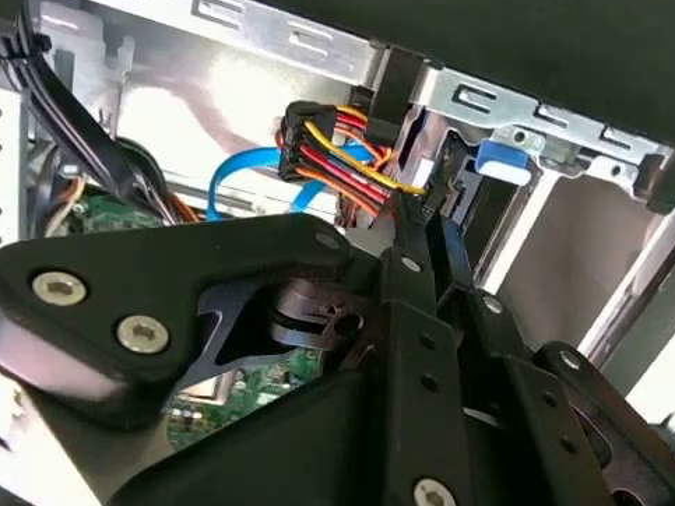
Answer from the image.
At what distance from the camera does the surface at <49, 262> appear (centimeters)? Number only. 7.8
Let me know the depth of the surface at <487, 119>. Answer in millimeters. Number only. 152
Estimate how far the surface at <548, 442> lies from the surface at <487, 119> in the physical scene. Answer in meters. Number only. 0.096
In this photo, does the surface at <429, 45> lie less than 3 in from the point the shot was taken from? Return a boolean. false
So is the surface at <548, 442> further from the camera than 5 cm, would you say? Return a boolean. true
